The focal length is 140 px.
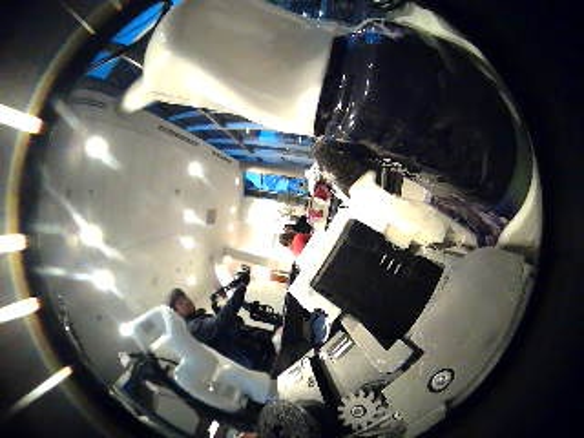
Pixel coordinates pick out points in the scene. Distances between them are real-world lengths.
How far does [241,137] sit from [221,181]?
6.407 ft

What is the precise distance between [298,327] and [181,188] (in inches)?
169.02

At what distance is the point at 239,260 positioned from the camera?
616.4 cm

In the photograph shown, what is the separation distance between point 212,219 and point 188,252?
1546mm

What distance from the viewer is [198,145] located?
3443 millimetres

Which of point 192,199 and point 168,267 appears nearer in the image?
point 168,267

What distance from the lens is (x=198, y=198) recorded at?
3953 millimetres

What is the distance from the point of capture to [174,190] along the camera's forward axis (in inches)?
116.99

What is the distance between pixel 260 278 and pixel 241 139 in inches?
230.93

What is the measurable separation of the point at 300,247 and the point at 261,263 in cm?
490.3

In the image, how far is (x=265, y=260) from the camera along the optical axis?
6140 millimetres

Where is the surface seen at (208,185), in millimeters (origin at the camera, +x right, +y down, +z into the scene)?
(-2893, -1088, 4376)

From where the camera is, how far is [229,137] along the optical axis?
402.5 centimetres

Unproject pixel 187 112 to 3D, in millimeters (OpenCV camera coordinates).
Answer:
(-2606, -2606, 2365)

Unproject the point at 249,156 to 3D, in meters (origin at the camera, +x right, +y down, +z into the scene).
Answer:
(-1.811, -2.593, 5.547)

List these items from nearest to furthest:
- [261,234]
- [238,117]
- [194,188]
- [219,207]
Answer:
[238,117], [194,188], [219,207], [261,234]

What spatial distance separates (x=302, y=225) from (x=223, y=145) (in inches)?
171.50

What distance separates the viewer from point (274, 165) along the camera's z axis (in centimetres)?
605.9

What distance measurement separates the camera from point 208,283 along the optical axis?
4.83 metres

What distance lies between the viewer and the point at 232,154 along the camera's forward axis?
17.559ft

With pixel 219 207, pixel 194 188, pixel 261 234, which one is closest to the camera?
pixel 194 188

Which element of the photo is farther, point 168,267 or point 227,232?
point 227,232
